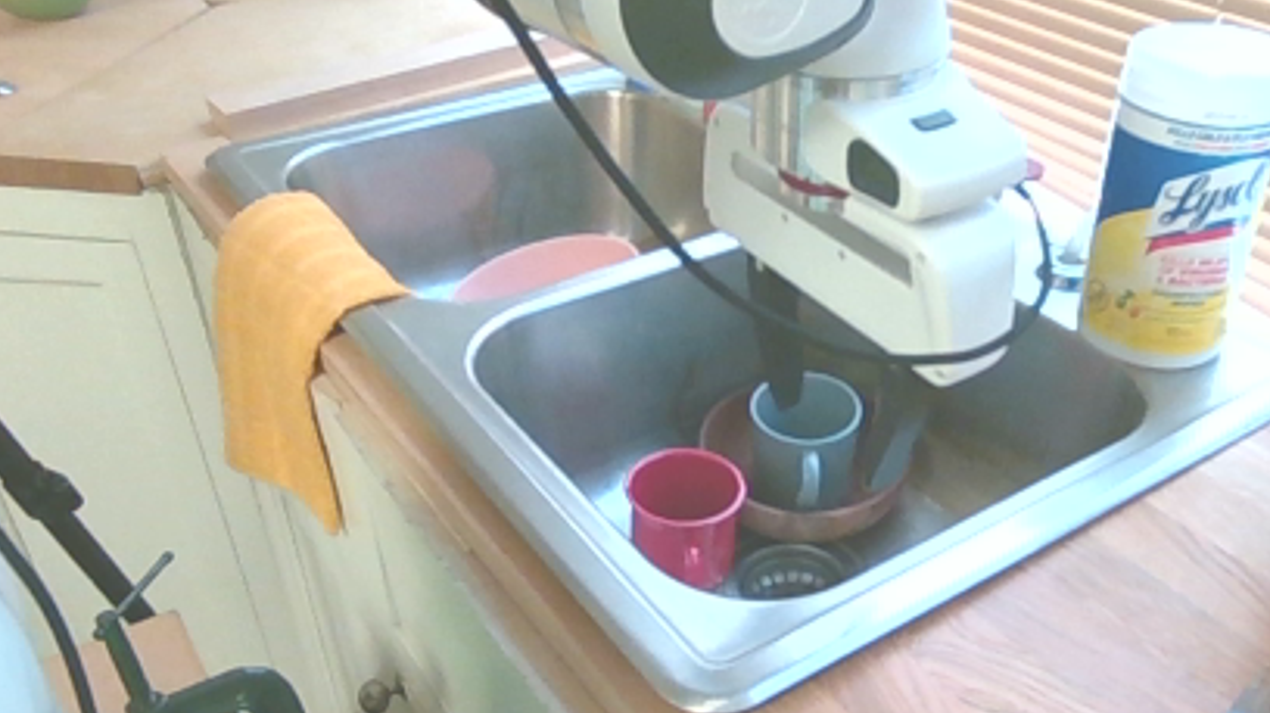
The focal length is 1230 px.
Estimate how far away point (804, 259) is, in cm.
59.7
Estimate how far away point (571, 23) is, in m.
0.460
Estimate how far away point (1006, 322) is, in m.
0.534
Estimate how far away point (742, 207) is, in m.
0.630
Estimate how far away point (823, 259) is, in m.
0.583
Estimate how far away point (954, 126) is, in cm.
51.0
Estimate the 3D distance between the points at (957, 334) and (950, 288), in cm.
2.3
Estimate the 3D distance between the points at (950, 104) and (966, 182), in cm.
4.6
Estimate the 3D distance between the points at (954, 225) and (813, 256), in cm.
9.8
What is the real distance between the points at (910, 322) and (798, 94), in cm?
10.9
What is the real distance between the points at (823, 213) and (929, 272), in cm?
8.5
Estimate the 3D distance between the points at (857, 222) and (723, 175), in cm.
10.9
